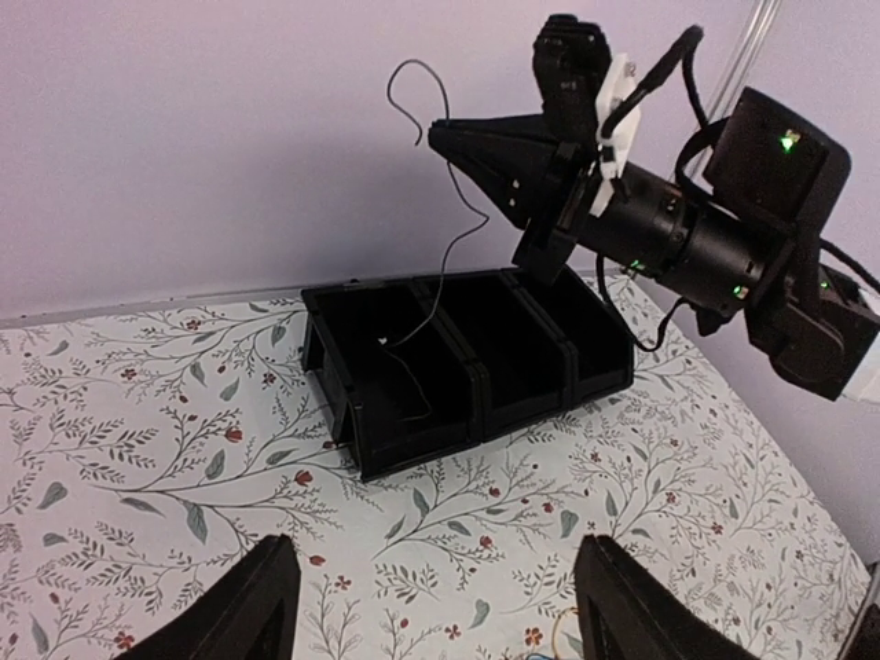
Ignoring sideways offset, the black plastic three-compartment bin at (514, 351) is ahead of the fingertips along the tool axis by 15.9 inches.
Lining my fingers up with the black plastic three-compartment bin takes a sideways move of 3.5 inches right.
